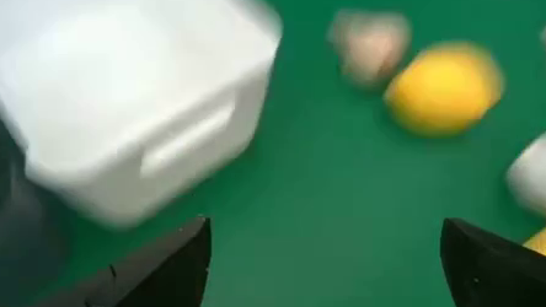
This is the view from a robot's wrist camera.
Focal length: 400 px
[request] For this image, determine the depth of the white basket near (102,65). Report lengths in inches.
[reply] 8.4 in
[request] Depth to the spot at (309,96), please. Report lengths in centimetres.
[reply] 29.7 cm
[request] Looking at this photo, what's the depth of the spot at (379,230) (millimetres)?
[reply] 252 mm
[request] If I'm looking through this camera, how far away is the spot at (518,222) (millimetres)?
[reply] 260 mm
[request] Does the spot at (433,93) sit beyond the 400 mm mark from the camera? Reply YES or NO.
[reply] NO
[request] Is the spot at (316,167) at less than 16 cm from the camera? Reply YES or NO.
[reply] NO
